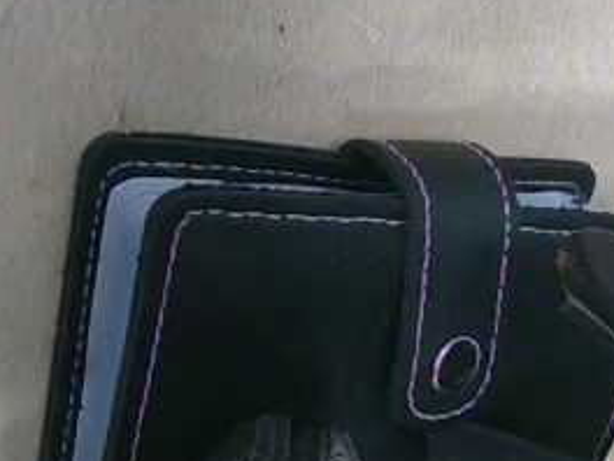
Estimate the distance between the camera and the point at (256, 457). 122 mm
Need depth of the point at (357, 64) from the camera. 161 mm
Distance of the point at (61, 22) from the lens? 135 mm
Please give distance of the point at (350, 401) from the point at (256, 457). 32 mm
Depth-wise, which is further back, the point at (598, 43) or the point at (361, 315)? The point at (598, 43)
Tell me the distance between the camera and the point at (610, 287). 135 mm
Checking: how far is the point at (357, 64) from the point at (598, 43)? 54 mm
